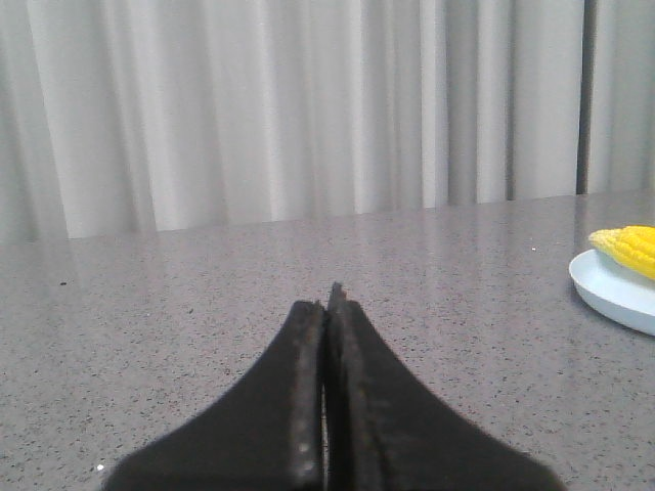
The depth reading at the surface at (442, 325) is 39 cm.
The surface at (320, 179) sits 78 cm from the camera.
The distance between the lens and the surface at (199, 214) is 76 cm.
